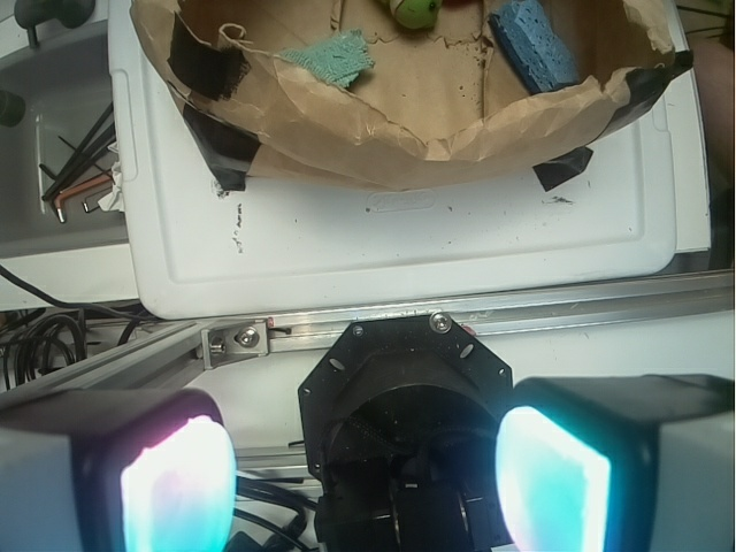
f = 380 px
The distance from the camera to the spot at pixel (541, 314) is 26.6 cm.
